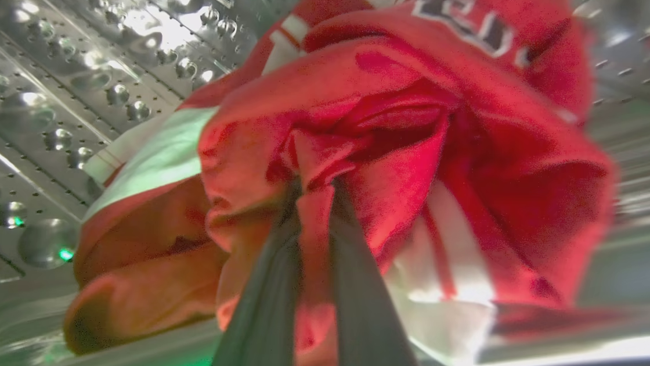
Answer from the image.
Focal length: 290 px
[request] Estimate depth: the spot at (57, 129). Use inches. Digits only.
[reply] 7.4
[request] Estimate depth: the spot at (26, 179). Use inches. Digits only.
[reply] 6.8
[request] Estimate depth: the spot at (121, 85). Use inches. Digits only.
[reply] 8.4
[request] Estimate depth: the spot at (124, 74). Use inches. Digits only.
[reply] 8.5
